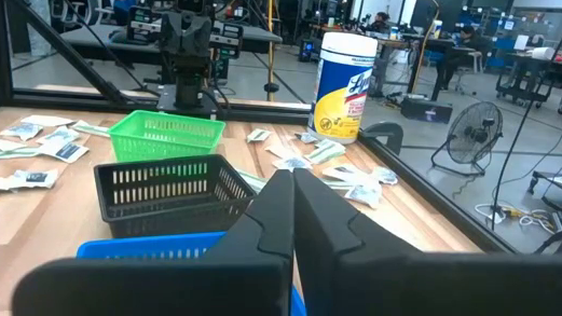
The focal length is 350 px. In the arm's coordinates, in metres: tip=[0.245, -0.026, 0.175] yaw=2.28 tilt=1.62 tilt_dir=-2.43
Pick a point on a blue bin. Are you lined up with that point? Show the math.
Blue bin: pixel (189, 245)
Where the gripper would land if lowered vertically: below the image
Gap right in the image ≈ -0.052 m
Gap up in the image ≈ 0.155 m
Image right, in the arm's axes = (cos(yaw), sin(yaw)) = (cos(2.28), sin(2.28)) = (-0.651, 0.759)
Image up, in the arm's axes = (-sin(yaw), cos(yaw)) = (-0.759, -0.651)
Move = gap right × image right + gap up × image up = -0.052 × (-0.651, 0.759) + 0.155 × (-0.759, -0.651) = (-0.084, -0.140) m
New position = tip + move = (0.245, -0.026) + (-0.084, -0.140) = (0.161, -0.166) m
Length of the move = √((-0.084)² + (-0.140)²) = 0.163 m
Lined up (within 0.02 m)? 0.163 ≥ 0.02, so no
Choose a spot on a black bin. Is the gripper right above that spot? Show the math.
Black bin: pixel (183, 195)
Where the gripper would land if lowered vertically: below the image
Gap right in the image ≈ -0.084 m
Gap up in the image ≈ 0.301 m
Image right, in the arm's axes = (cos(yaw), sin(yaw)) = (cos(2.28), sin(2.28)) = (-0.651, 0.759)
Image up, in the arm's axes = (-sin(yaw), cos(yaw)) = (-0.759, -0.651)
Move = gap right × image right + gap up × image up = -0.084 × (-0.651, 0.759) + 0.301 × (-0.759, -0.651) = (-0.174, -0.260) m
New position = tip + move = (0.245, -0.026) + (-0.174, -0.260) = (0.071, -0.286) m
Length of the move = √((-0.174)² + (-0.260)²) = 0.313 m
Lined up (within 0.02 m)? 0.313 ≥ 0.02, so no
